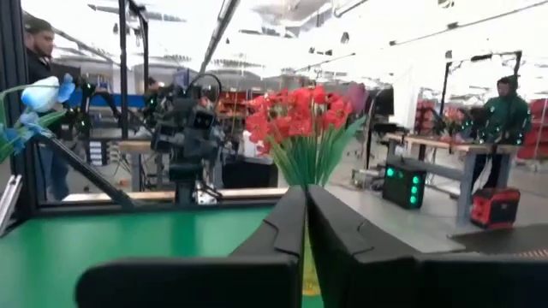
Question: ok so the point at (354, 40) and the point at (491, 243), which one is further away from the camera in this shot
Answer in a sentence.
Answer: The point at (354, 40) is the more distant one.

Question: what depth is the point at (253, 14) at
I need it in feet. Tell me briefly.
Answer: Roughly 15.3 ft from the viewpoint.

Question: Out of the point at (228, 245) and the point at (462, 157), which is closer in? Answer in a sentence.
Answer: Pretty sure it's the point at (228, 245).

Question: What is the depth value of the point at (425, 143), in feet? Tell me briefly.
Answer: Depth: 10.1 ft.

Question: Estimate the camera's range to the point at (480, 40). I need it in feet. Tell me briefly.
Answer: Maybe 11.3 ft.

